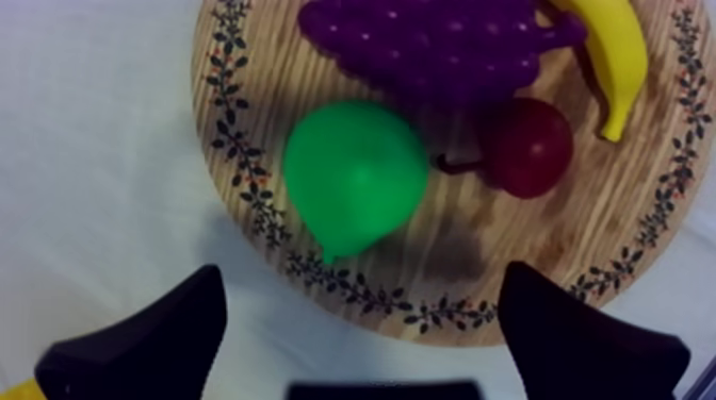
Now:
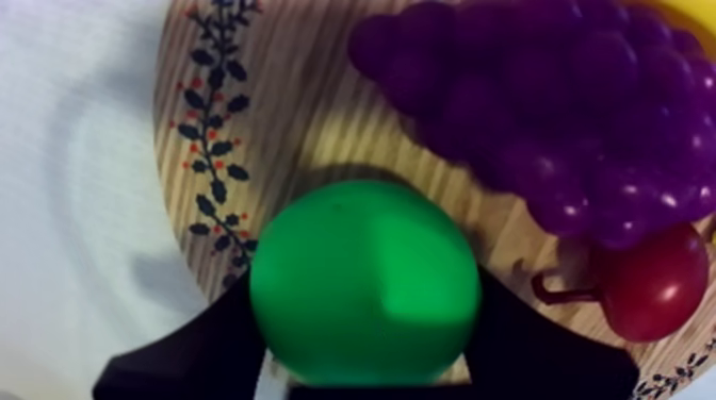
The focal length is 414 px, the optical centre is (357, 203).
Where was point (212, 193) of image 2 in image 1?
[226, 118]
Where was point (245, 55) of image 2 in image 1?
[245, 34]
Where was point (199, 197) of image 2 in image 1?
[218, 122]
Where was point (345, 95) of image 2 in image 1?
[303, 52]
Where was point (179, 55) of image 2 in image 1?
[206, 35]
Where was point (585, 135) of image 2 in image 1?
[418, 35]
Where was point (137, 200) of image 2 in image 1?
[178, 137]
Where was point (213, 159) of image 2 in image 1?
[227, 96]
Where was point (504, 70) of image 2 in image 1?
[369, 11]
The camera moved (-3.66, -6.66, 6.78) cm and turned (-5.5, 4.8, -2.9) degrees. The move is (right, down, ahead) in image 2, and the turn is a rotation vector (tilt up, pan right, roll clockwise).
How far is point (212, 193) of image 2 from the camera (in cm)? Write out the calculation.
Match in image 1: (226, 118)
Lens distortion: small
Corrected for the turn = (226, 118) rotated by (5.5, -4.8, 2.9) degrees = (189, 64)
Parallax in y = 64 - 193 = -129 px
Pixels from centre = 64 - 203 = -139 px
Depth = (focal length * move down - pixels from centre * move ahead) / parallax = (414 * (-6.66) - (-139) * 6.78) / (-129) = (-2757.24 - (-942.42)) / (-129) = -1814.82 / (-129) = 14.1 cm
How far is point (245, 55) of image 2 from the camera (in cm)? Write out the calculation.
Match in image 1: (245, 34)
Lens distortion: too large to triangulate
Estimated depth: about 11.6 cm
